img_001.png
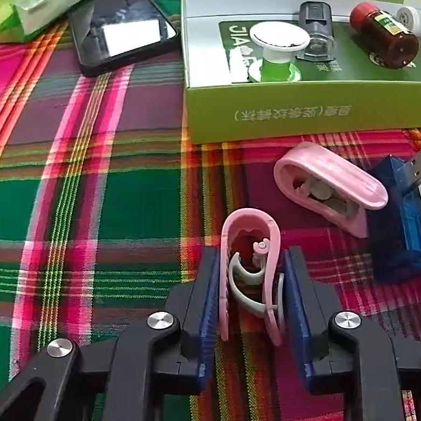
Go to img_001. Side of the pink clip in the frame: right.
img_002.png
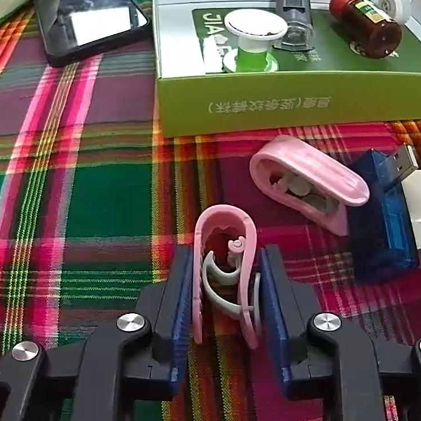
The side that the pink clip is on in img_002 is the right.
